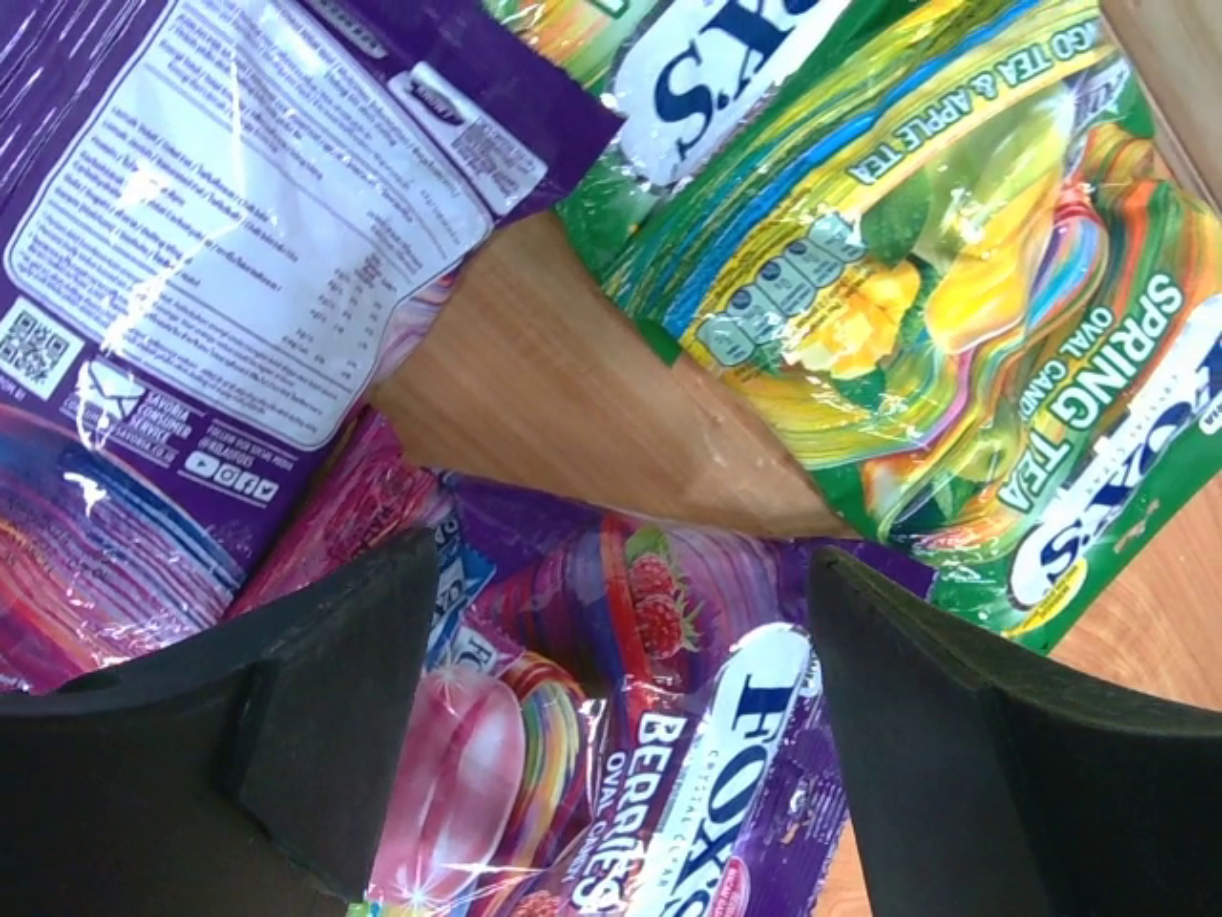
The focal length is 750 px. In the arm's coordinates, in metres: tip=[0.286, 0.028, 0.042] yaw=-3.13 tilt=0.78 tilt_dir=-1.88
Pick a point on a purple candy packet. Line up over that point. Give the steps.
Purple candy packet: pixel (621, 753)
Spot straight below the gripper: (604, 544)
Gap right in the picture ~ 0.002 m
Gap up in the picture ~ -0.045 m
Picture right, in the arm's axes = (cos(yaw), sin(yaw)) = (cos(-3.13), sin(-3.13)) = (-1.000, -0.012)
Picture up, in the arm's axes = (-sin(yaw), cos(yaw)) = (0.012, -1.000)
Move = gap right * picture right + gap up * picture up = 0.002 * (-1.000, -0.012) + (-0.045) * (0.012, -1.000) = (-0.003, 0.045) m
New position = tip + move = (0.286, 0.028) + (-0.003, 0.045) = (0.283, 0.073) m
Length of the move = sqrt((-0.003)**2 + 0.045**2) = 0.045 m
Lined up already (within 0.02 m)? 0.045 >= 0.02, so no
